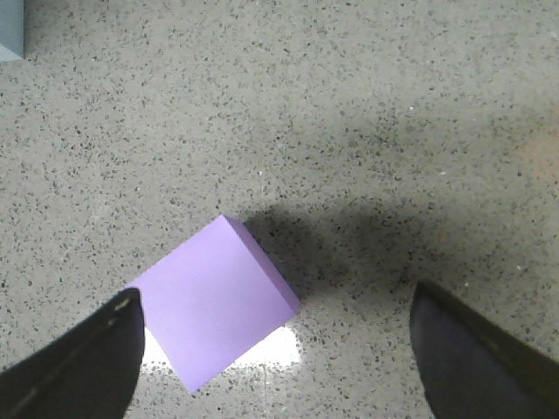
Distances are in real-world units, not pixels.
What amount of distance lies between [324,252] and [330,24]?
14.6 cm

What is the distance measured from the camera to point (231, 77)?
0.278 metres

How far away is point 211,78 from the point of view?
0.917ft

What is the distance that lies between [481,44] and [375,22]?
0.066m

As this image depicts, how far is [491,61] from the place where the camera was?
26.6cm

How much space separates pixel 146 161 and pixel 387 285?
16.8 centimetres

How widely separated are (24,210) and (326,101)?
8.08 inches

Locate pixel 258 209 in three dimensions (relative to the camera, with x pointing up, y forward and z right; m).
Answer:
(-0.006, 0.266, -0.011)

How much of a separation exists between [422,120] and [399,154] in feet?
0.083

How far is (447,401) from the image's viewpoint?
9.6 cm

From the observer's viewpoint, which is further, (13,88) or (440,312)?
(13,88)

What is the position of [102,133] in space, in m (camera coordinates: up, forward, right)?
(0.043, 0.281, -0.113)

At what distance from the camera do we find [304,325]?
0.255m

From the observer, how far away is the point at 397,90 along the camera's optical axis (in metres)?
0.268

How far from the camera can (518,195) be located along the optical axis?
0.834 ft

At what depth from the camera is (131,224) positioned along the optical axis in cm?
27.1

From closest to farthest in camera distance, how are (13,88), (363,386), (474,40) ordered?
(363,386) < (474,40) < (13,88)

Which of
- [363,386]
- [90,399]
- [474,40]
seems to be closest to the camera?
[90,399]

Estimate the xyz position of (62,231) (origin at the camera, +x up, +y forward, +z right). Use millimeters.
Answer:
(-20, 275, -136)

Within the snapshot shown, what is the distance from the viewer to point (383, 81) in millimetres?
270

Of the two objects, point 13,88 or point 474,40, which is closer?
point 474,40

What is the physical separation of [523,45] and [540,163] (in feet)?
0.242

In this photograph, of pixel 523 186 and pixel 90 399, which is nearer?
pixel 90 399
